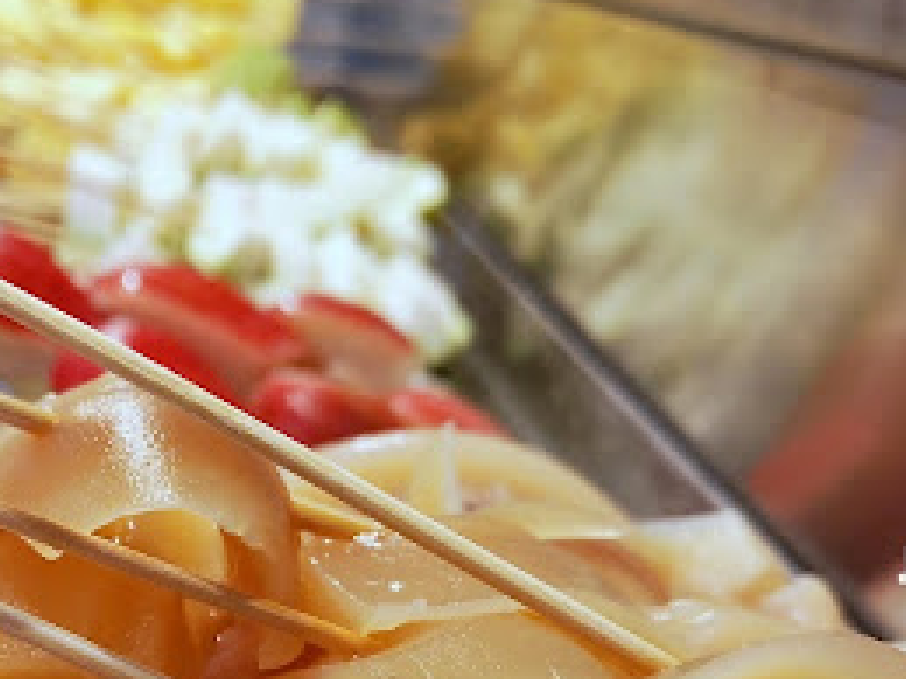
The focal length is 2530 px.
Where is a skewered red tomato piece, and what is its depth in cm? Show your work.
Location: (204, 320)
Edges: (99, 274), (299, 362)
Apparent size = sqrt((299 - 99)^2 + (362 - 274)^2) = 219 px
Actual size ≈ 4.6 cm
Distance from the camera = focal length * actual size / apparent size = 2530 * 4.6 / 219 = 53.1 cm
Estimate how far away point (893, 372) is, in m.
0.44
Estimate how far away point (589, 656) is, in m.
0.25
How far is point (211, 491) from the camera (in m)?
0.25
